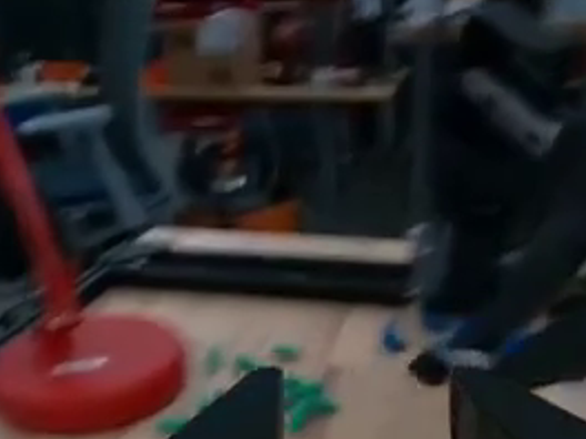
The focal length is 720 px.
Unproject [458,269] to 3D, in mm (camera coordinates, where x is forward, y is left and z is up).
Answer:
(646, -150, -45)

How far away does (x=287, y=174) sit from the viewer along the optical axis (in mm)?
2810

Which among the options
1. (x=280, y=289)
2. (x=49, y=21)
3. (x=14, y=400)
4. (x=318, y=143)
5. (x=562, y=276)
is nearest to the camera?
(x=562, y=276)

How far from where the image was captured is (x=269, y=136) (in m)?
2.832

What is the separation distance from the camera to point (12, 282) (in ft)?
9.753

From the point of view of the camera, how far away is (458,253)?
0.647m

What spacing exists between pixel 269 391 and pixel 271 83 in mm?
2778

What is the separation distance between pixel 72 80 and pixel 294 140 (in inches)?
35.56

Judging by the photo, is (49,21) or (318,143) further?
(49,21)

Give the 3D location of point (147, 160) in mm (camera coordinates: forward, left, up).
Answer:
(2279, 451, 180)

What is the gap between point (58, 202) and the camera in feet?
7.238

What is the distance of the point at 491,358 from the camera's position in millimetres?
191

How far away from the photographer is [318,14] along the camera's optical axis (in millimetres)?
2998

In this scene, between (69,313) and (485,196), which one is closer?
(69,313)

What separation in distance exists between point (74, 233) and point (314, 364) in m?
1.819

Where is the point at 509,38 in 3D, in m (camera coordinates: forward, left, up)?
(0.232, -0.069, 0.057)

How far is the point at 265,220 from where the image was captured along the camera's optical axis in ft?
8.051

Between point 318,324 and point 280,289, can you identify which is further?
point 280,289

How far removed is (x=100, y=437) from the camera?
481 mm

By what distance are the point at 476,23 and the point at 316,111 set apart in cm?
280.1

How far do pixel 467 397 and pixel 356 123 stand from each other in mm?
3038

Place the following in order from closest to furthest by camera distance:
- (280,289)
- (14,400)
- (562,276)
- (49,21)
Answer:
(562,276) < (14,400) < (280,289) < (49,21)

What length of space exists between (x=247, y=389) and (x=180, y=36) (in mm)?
2704
